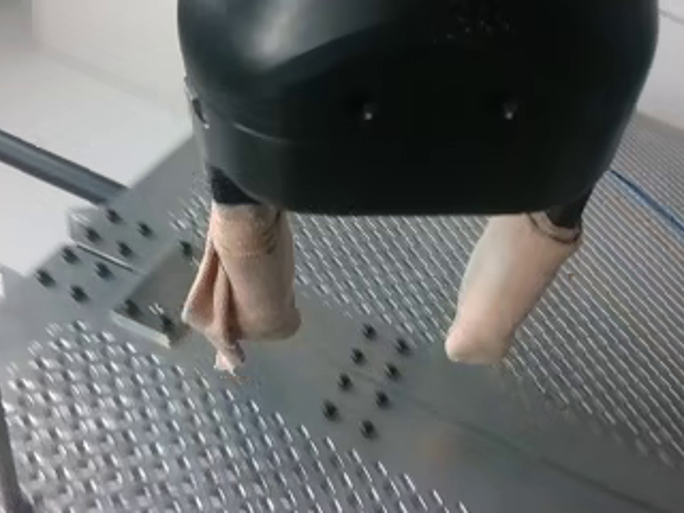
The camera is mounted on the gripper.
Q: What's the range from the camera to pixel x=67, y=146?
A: 1.67 m.
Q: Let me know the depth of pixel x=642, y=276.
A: 0.70 m.
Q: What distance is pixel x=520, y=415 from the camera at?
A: 0.51 m.
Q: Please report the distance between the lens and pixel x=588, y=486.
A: 0.48 m.
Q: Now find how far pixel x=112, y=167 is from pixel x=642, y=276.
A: 1.34 m.
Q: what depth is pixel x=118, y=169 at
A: 1.65 m.
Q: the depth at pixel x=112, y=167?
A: 1.65 m.
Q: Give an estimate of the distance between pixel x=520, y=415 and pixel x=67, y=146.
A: 1.49 m.
